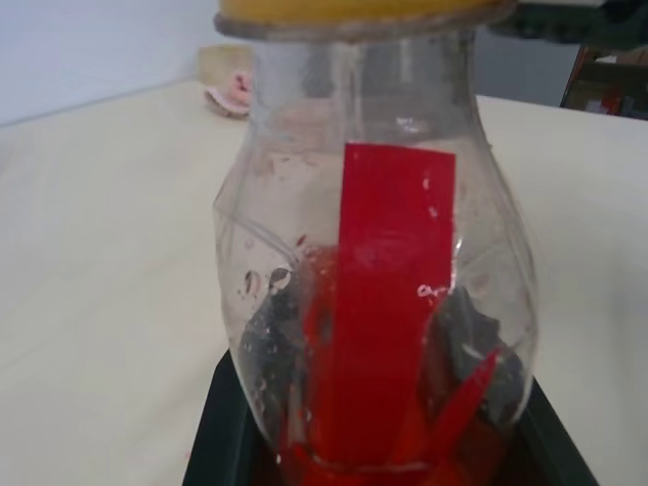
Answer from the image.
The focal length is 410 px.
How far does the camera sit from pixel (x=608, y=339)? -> 24.5 centimetres
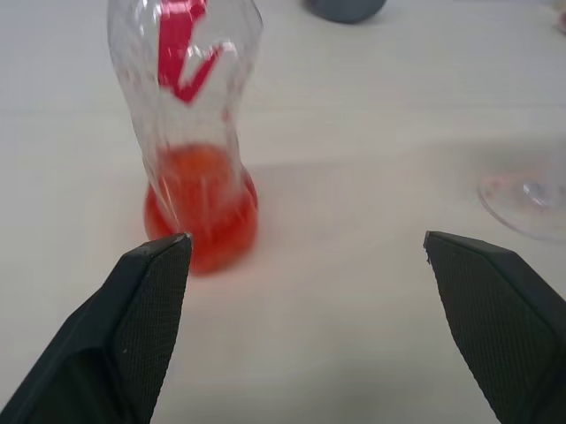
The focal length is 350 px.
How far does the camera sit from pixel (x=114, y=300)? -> 6.3 centimetres
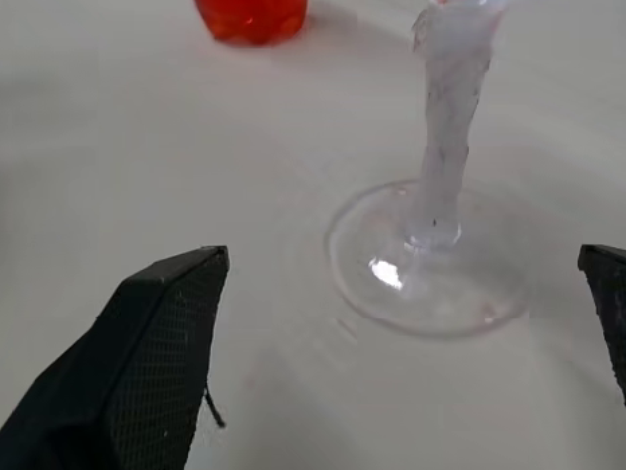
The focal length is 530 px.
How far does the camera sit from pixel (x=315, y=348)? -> 16.2 centimetres
